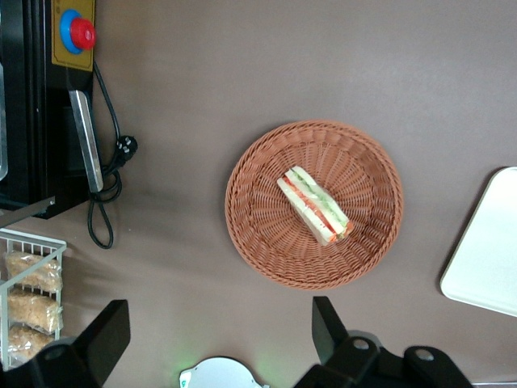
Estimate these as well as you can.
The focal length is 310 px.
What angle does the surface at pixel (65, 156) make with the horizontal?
86°
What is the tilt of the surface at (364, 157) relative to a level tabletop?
58°
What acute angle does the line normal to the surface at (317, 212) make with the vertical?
49°
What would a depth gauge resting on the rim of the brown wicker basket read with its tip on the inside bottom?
4.1 cm
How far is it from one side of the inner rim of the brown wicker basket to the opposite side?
27.5 cm
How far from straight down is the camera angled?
15°
